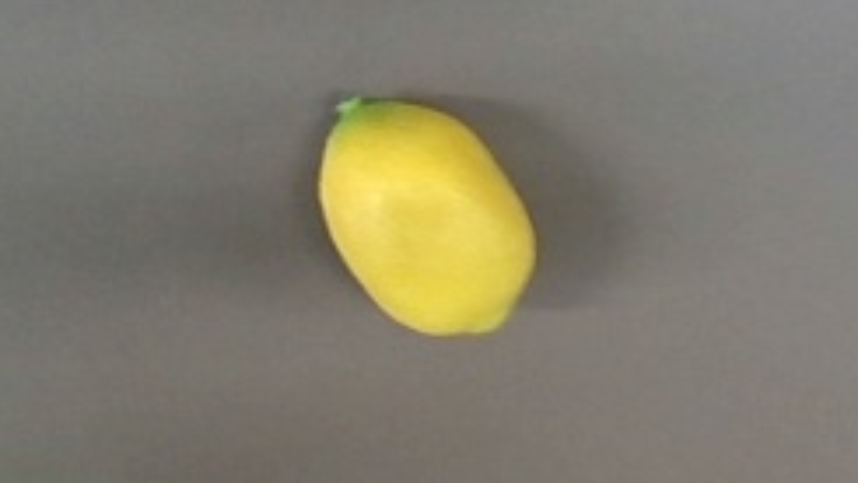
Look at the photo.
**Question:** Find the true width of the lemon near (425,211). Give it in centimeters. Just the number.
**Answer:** 6.2

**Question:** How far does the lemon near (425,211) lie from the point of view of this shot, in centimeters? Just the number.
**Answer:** 45.0

